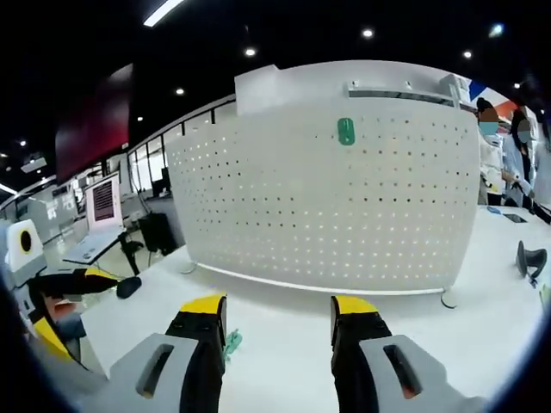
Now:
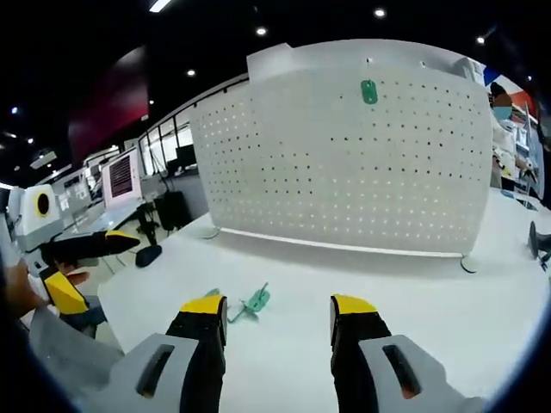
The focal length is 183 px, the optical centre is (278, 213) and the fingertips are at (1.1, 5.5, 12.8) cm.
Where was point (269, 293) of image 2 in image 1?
[241, 336]
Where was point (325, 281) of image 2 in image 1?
[302, 324]
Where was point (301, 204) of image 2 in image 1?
[280, 240]
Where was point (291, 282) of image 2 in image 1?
[266, 324]
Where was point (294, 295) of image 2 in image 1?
[268, 338]
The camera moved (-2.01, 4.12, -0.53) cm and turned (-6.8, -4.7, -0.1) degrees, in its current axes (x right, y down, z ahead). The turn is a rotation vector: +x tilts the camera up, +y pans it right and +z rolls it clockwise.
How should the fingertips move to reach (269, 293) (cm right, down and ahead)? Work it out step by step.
Match in image 1: (241, 336)
Lens distortion: too large to triangulate
Estimated depth ≈ 29.0 cm
Right of the camera ≈ -1.5 cm
Down from the camera ≈ 13.7 cm
Offset = (right, down, depth) - fingertips = (-1.5, 13.7, 29.0) - (1.1, 5.5, 12.8) = (-2.6, 8.2, 16.2) cm
If I closed now, would that point be between the fingertips? no
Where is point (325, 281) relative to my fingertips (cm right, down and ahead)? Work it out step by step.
Match in image 1: (302, 324)
Lens distortion: too large to triangulate
Estimated depth ≈ 29.9 cm
Right of the camera ≈ 8.4 cm
Down from the camera ≈ 12.1 cm
Offset = (right, down, depth) - fingertips = (8.4, 12.1, 29.9) - (1.1, 5.5, 12.8) = (7.3, 6.6, 17.1) cm
If I closed now, would that point be between the fingertips? no
